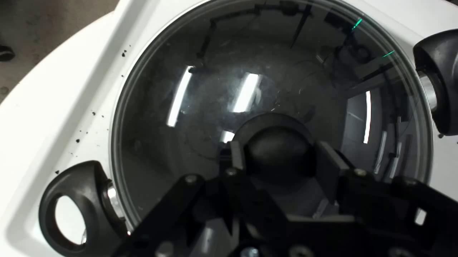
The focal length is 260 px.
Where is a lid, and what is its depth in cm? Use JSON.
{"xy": [253, 59], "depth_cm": 24.5}
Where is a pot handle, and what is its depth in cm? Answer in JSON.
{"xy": [81, 182], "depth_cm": 21.9}
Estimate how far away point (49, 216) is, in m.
0.214
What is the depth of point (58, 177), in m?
0.223
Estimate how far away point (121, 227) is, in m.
0.227
